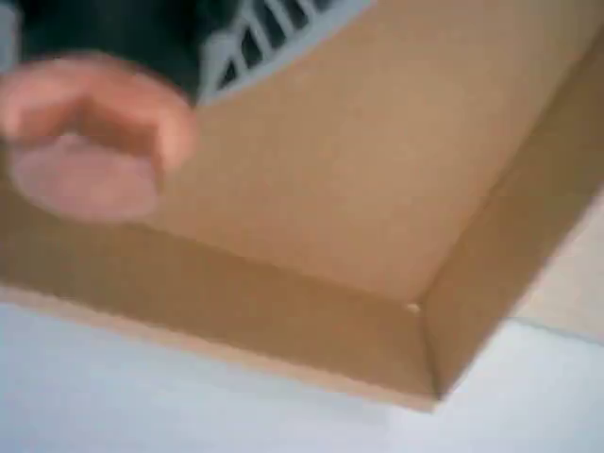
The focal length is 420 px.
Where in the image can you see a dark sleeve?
[95,23]

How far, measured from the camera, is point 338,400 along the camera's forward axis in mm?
233

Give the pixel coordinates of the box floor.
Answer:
(377,170)
